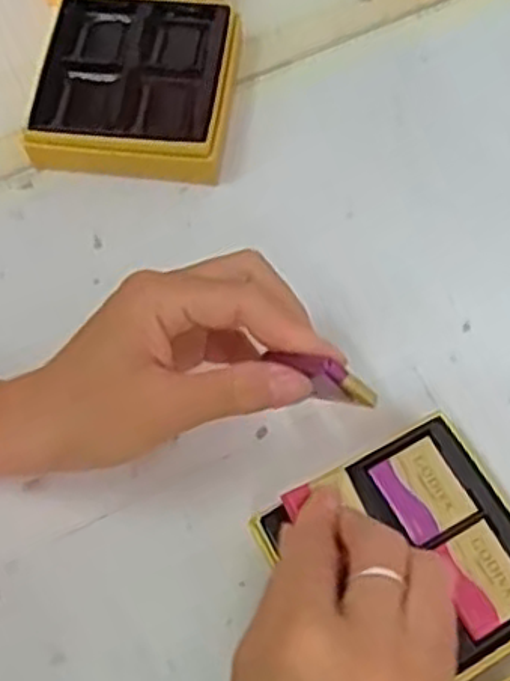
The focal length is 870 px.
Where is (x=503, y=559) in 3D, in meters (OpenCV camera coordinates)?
(0.101, 0.089, 0.346)

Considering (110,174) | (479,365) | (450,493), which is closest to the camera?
(450,493)

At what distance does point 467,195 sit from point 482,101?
0.060 metres

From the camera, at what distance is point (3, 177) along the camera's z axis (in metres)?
0.467

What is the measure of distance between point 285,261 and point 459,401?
0.112m

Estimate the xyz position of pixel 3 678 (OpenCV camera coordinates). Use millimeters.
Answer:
(-104, 141, 364)

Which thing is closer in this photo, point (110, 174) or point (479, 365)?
point (479, 365)

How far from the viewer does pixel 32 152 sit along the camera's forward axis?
1.482 feet

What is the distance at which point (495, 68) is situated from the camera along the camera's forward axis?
0.480 m

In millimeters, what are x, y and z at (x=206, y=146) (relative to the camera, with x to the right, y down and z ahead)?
(-24, -96, 437)

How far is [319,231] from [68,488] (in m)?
0.177

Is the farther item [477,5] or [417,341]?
[477,5]

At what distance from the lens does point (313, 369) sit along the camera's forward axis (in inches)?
12.93

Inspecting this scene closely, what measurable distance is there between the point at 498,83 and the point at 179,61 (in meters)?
0.175

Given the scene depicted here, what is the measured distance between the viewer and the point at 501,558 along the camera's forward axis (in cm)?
34.7

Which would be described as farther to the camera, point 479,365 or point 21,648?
point 479,365

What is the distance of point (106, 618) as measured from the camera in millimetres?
373

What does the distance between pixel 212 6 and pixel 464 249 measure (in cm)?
19.0

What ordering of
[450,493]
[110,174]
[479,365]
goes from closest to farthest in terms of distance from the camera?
[450,493]
[479,365]
[110,174]

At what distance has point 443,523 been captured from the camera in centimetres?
35.3

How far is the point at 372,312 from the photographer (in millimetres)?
427

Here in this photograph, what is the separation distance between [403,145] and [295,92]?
6.8 centimetres

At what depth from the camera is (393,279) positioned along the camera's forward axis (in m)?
0.434
